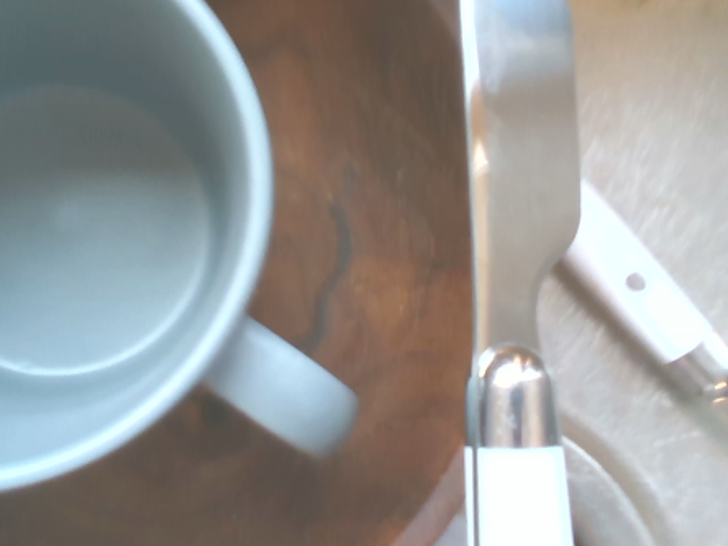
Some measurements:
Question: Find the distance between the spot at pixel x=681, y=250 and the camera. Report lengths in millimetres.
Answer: 247 mm

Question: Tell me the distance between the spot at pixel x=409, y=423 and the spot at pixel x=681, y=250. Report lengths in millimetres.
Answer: 83 mm

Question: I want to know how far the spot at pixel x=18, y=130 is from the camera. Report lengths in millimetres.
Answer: 212 mm

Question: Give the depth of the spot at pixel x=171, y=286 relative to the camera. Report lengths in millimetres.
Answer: 216 mm

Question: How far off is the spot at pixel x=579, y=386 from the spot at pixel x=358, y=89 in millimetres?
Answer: 88 mm

